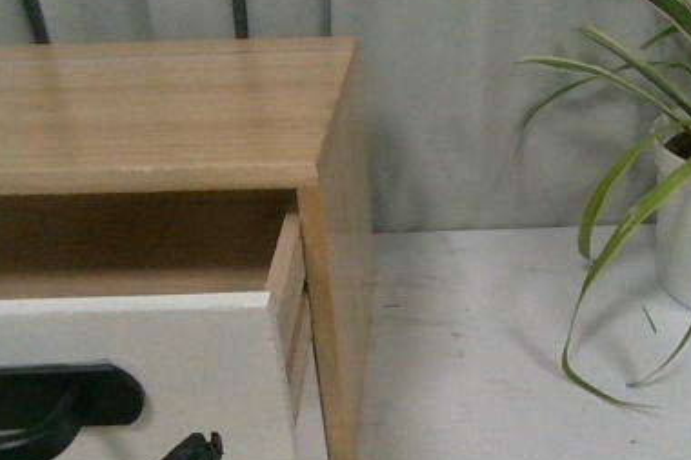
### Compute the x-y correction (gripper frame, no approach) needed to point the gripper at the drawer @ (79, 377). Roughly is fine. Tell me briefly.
Move 14 cm left and 10 cm down.

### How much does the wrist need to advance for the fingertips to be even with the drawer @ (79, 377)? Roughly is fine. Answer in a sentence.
To be level with the drawer @ (79, 377), the gripper must still advance 13 cm.

